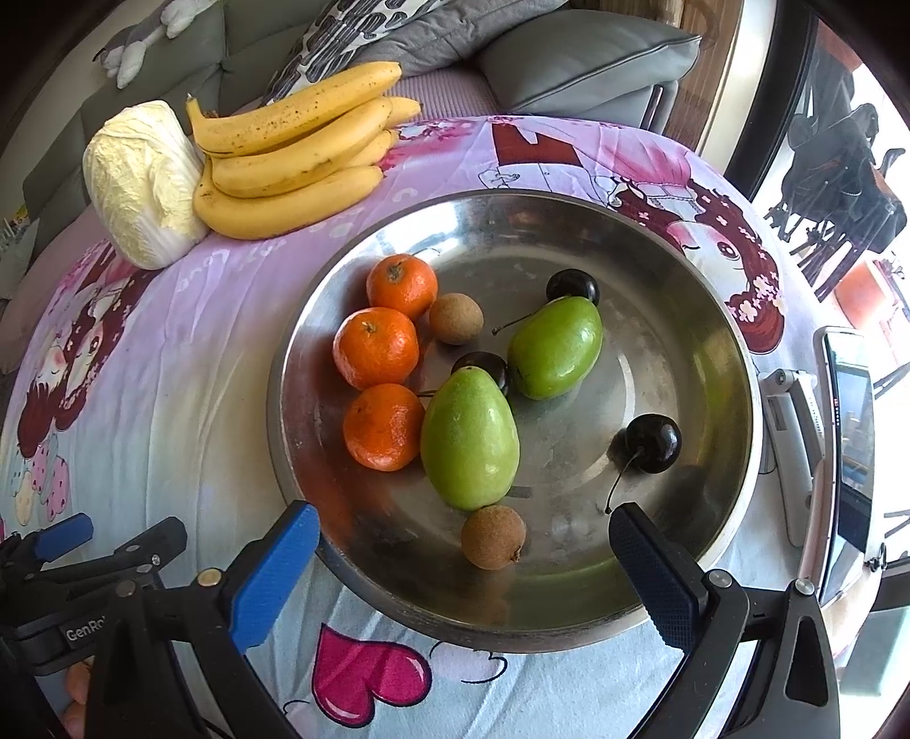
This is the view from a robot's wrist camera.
Question: With the gripper opened to 0.78 inches, will the green fruit at x=469, y=435 fit between the fingers?
(A) Yes (B) No
Answer: B

Question: Please identify which of the steel bowl at x=674, y=355 and the green fruit at x=469, y=435 is nearest the camera.
(A) the green fruit (B) the steel bowl
Answer: A

